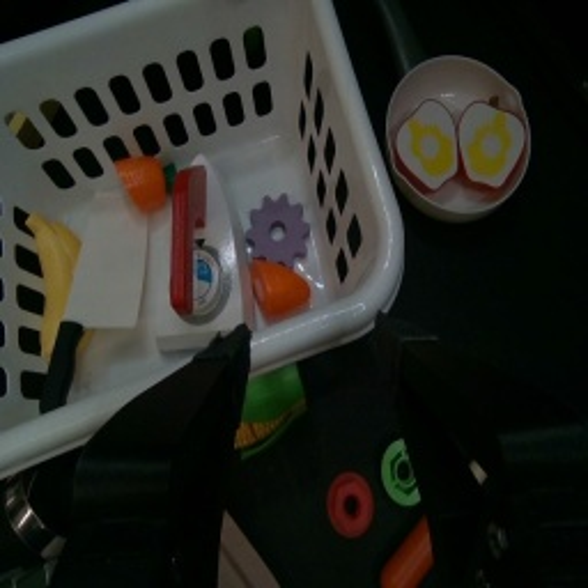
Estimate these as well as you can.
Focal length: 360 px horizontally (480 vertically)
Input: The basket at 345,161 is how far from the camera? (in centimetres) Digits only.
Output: 22.3
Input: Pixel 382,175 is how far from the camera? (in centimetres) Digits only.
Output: 19.6
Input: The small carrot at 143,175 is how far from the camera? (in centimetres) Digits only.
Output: 29.4
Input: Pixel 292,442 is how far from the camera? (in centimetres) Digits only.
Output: 27.6
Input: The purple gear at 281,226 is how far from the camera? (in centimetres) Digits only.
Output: 30.7
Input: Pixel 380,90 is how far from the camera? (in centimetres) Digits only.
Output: 33.9
